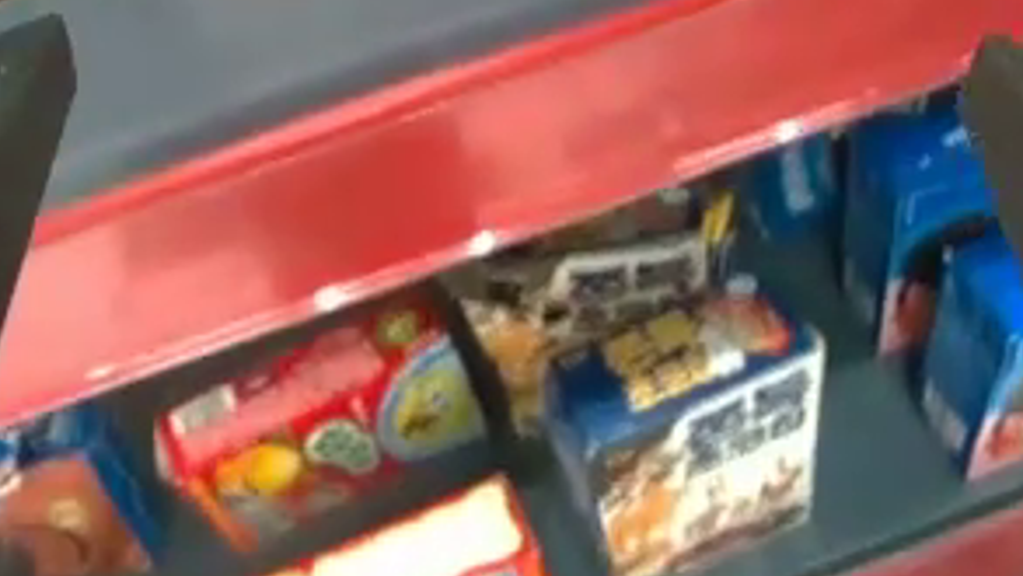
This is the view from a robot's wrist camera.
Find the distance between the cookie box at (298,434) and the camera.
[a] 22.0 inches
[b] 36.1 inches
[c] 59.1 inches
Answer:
a
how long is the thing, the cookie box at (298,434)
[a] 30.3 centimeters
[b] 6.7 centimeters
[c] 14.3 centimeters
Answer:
c
